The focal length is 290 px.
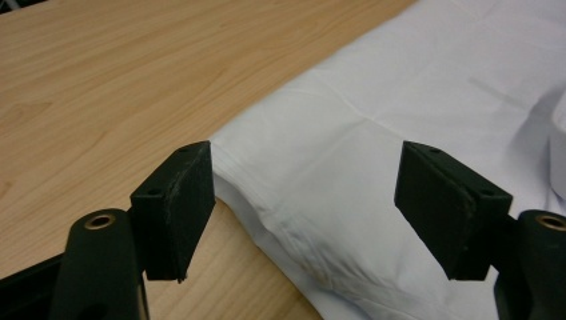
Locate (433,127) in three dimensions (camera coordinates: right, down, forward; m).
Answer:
(0.113, -0.025, 0.218)

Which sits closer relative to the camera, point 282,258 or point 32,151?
point 282,258

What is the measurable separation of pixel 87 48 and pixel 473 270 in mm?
346

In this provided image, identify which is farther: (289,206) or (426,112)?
(426,112)

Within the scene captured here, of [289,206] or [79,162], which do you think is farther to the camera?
[79,162]

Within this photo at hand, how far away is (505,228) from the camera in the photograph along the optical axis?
0.224 ft

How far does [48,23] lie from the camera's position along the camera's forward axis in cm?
30.7

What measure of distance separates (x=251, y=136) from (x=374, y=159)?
82 mm

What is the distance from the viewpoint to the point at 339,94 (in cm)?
22.5

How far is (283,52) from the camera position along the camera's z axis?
0.281 m

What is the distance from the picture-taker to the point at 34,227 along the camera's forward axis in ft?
0.564

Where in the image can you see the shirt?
[373,154]

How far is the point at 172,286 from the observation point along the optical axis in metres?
0.154

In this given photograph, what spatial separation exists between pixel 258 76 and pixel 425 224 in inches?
8.12

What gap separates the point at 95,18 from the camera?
0.315 metres

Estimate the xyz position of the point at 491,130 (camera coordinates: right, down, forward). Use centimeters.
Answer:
(16.0, -2.3, 22.0)

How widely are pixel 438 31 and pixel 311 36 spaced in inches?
5.14

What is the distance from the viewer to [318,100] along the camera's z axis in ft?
0.698
